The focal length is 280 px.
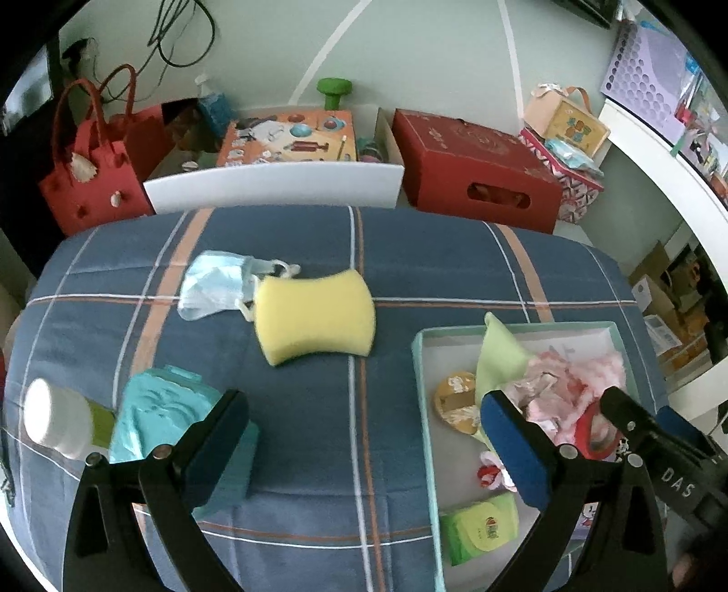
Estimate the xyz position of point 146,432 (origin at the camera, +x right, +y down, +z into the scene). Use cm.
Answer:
(-11.8, 6.5, 10.9)

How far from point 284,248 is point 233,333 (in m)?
0.112

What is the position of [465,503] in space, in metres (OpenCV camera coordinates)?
(0.082, 0.151, 0.174)

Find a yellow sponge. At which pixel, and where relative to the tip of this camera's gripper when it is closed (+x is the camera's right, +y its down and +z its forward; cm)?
(314, 314), offset (-3.7, -3.4, 8.7)

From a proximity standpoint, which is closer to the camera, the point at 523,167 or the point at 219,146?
the point at 523,167

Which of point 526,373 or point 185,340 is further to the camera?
point 185,340

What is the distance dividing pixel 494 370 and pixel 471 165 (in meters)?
0.357

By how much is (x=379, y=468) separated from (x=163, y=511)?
6.87 inches

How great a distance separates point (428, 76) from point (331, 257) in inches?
20.52

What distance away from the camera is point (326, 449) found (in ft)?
0.633

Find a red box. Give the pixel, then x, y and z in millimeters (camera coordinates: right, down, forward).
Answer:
(478, 169), at (198, -246, 402)

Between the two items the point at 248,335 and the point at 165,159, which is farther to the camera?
the point at 165,159

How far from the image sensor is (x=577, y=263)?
1.155 ft

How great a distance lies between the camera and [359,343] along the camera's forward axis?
22.0 centimetres

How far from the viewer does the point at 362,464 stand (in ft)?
0.621

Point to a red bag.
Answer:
(91, 169)

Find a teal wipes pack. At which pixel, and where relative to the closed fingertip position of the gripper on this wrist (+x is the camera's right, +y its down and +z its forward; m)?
[173,419], offset (-0.099, 0.021, -0.015)

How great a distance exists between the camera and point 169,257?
27.1 centimetres

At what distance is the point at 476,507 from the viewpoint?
15.7 cm

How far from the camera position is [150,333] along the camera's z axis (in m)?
0.221

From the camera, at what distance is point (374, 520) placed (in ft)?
0.546

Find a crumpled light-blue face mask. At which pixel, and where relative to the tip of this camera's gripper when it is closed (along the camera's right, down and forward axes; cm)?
(214,283), offset (-13.1, -6.2, 9.3)

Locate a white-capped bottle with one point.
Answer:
(55, 419)
